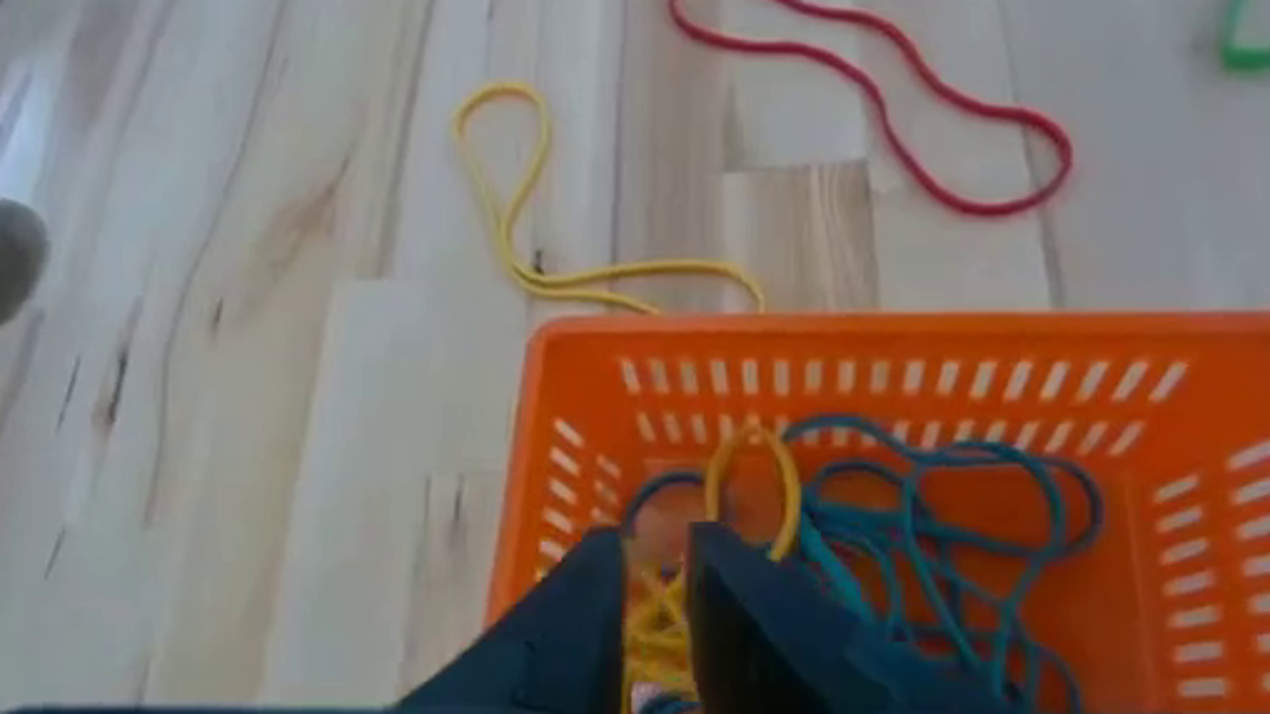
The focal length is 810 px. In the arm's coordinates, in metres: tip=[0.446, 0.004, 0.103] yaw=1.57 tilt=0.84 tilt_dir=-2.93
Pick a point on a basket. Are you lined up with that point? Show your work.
Basket: pixel (1206, 620)
Going straight down, the gripper lands at: (725, 681)
Offset right in the image ≈ 0.101 m
Offset up in the image ≈ 0.005 m
Image right, in the arm's axes = (cos(yaw), sin(yaw)) = (cos(1.57), sin(1.57)) = (0.001, 1.000)
Image up, in the arm's axes = (-sin(yaw), cos(yaw)) = (-1.000, 0.001)
Move = offset right · image right + offset up · image up = 0.101 · (0.001, 1.000) + 0.005 · (-1.000, 0.001) = (-0.005, 0.101) m
New position = tip + move = (0.446, 0.004) + (-0.005, 0.101) = (0.441, 0.105) m
Length of the move = √((-0.005)² + 0.101²) = 0.101 m
Lined up (within 0.02 m)? 0.101 ≥ 0.02, so no
